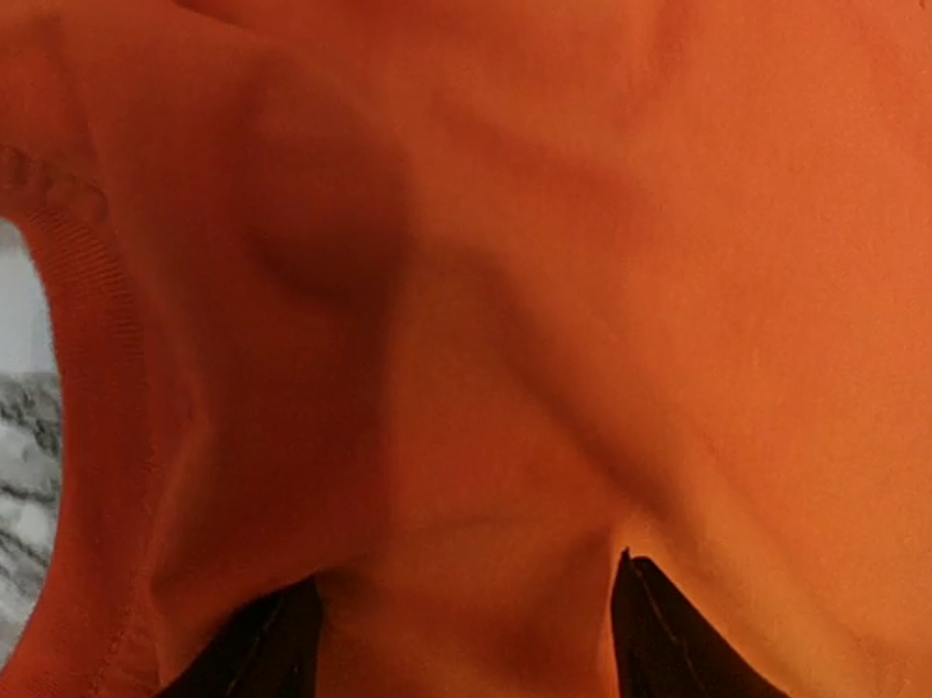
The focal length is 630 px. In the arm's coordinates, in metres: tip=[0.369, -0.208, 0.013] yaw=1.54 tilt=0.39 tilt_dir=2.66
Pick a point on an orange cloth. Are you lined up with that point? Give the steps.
Orange cloth: pixel (515, 191)
Spot straight below the gripper: (464, 592)
Offset right in the picture ≈ 0.009 m
Offset up in the picture ≈ 0.063 m
Picture right, in the arm's axes = (cos(yaw), sin(yaw)) = (cos(1.54), sin(1.54)) = (0.031, 1.000)
Picture up, in the arm's axes = (-sin(yaw), cos(yaw)) = (-1.000, 0.031)
Move = offset right × picture right + offset up × picture up = 0.009 × (0.031, 1.000) + 0.063 × (-1.000, 0.031) = (-0.063, 0.011) m
Target = tip + move = (0.369, -0.208) + (-0.063, 0.011) = (0.306, -0.197) m
Length of the move = √((-0.063)² + 0.011²) = 0.064 m
Lined up (within 0.02 m)? 0.064 ≥ 0.02, so no
